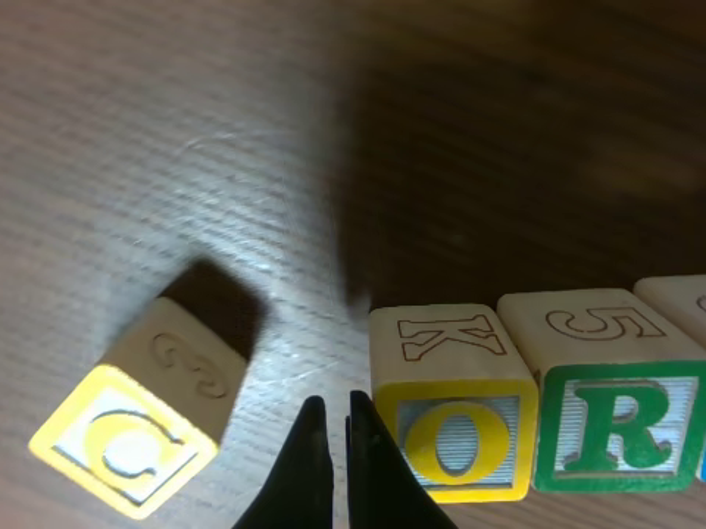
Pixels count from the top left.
In this image, the depth of point column 486, row 137 is roughly 4.0 inches.
The picture puts point column 615, row 409 at a depth of 3.5 inches.
From where the picture was taken, point column 542, row 334 is about 3.8 inches away.
The estimated depth of point column 425, row 41 from the camera is 3.8 inches.
The range from the camera to point column 656, row 435 is 3.6 inches.
